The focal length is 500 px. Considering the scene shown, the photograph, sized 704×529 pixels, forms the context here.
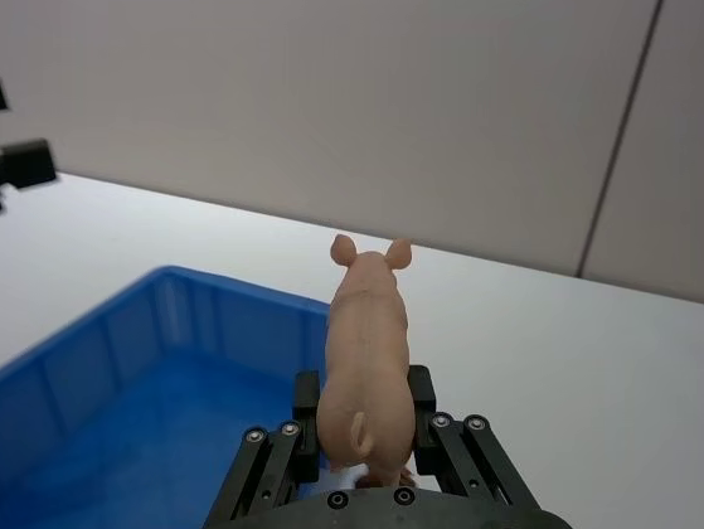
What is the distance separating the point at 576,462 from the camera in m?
0.326

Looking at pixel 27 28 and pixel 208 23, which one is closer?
pixel 208 23

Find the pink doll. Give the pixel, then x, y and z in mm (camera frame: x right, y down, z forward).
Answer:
(368, 335), at (5, 22, 153)

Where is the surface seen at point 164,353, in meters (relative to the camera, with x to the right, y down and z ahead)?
(-0.148, 0.070, 0.389)

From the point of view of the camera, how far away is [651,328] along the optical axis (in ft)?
1.504

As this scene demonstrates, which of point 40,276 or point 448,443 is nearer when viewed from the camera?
point 448,443

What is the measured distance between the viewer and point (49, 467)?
297 mm

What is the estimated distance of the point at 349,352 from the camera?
151 mm

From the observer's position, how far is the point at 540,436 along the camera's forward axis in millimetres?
344

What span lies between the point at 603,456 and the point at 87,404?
345mm

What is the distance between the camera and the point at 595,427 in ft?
1.158

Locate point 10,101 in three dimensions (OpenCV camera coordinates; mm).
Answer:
(-495, -237, 706)

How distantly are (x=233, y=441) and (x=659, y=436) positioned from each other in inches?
11.58

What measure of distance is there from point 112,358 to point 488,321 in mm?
313

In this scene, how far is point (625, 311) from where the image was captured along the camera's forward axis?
0.478 metres

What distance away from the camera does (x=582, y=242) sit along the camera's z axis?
520mm

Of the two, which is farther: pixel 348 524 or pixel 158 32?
pixel 158 32

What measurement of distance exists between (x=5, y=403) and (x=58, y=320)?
7.05 inches
